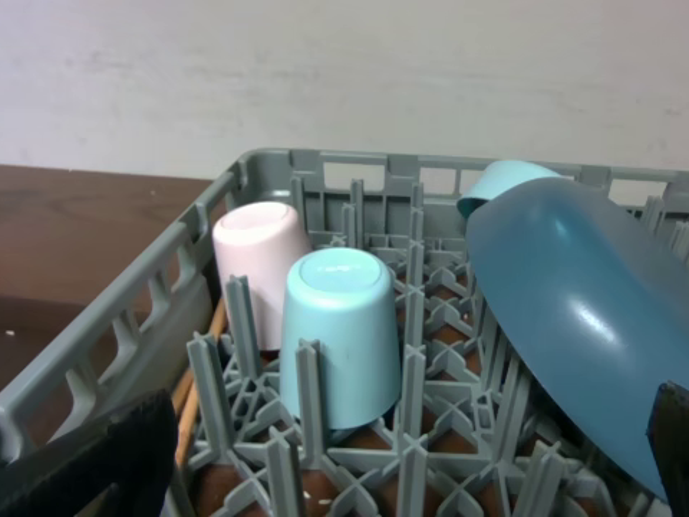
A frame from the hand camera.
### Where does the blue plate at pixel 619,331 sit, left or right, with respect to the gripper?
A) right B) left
A) right

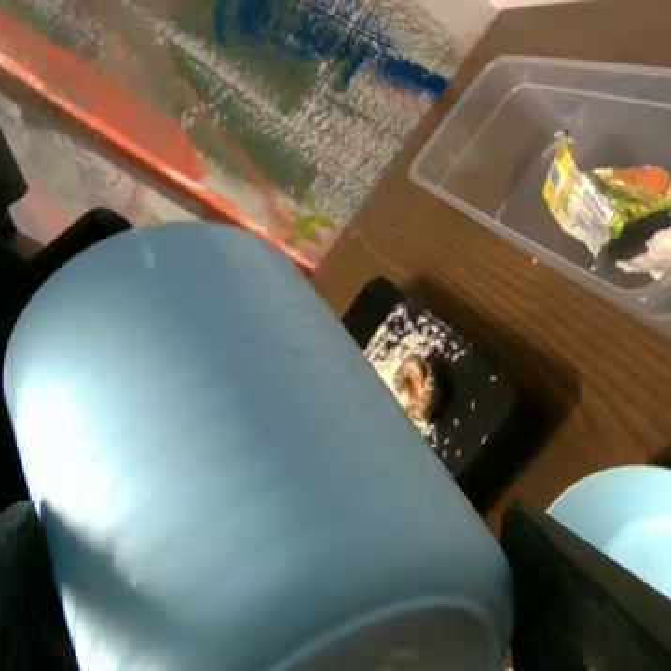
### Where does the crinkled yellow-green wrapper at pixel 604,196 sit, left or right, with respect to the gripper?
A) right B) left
A) right

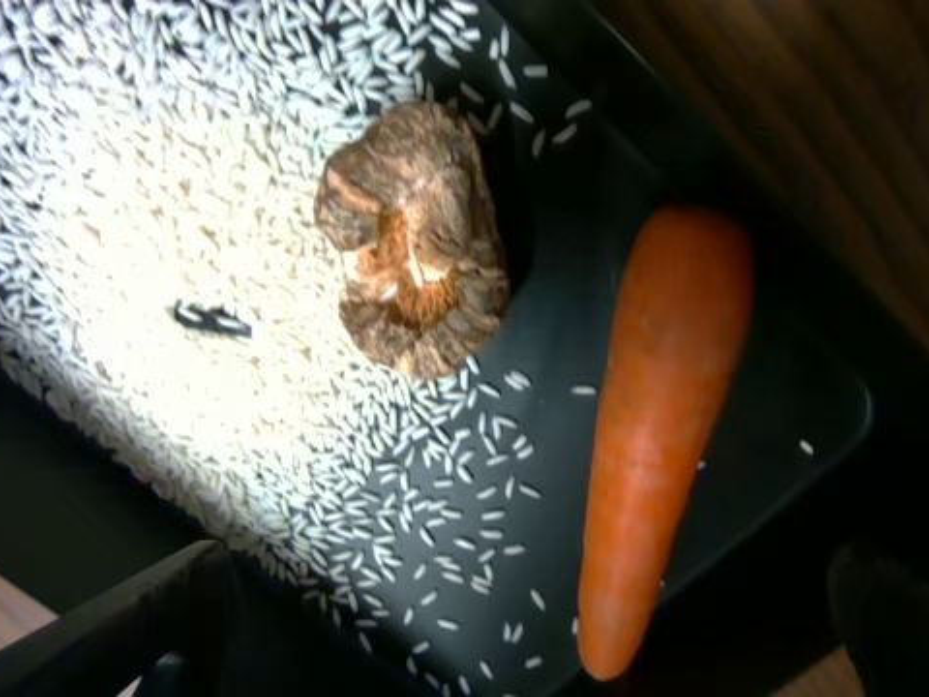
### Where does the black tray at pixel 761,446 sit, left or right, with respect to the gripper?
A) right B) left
A) right

